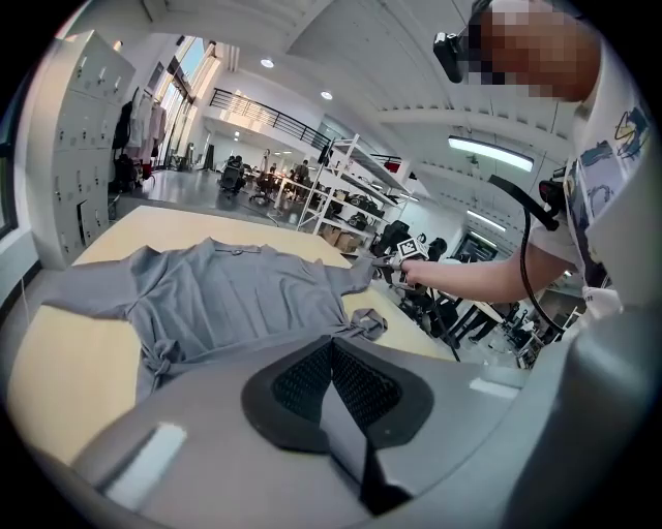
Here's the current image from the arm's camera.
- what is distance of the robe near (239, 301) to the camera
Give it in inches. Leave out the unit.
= 11.9
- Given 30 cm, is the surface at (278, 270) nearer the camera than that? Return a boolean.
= false
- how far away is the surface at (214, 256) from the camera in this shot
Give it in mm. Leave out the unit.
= 381
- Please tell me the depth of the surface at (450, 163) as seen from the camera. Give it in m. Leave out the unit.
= 2.560
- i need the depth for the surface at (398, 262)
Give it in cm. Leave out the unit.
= 49.0
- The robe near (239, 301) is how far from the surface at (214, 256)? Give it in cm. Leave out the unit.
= 18.0
